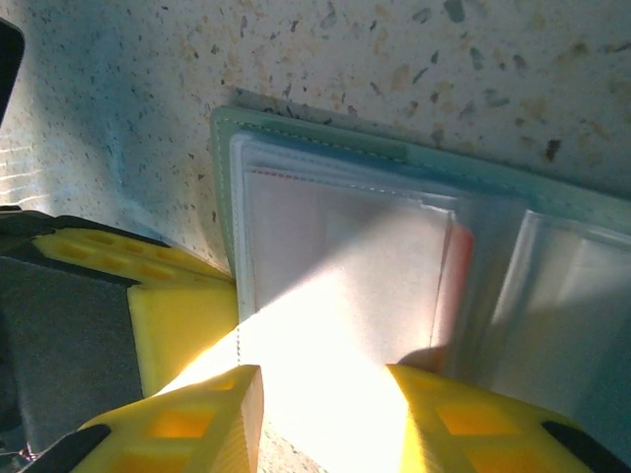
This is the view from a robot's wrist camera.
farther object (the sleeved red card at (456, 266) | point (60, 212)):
point (60, 212)
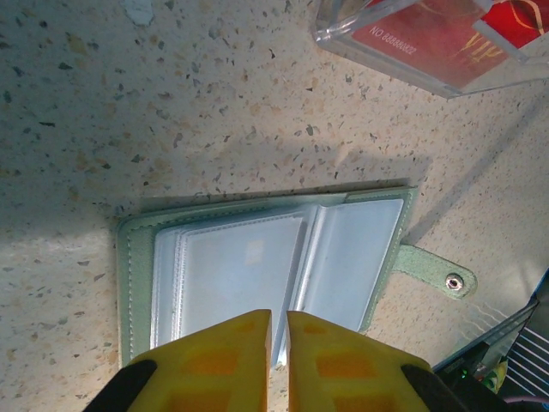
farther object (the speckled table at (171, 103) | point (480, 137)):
point (480, 137)
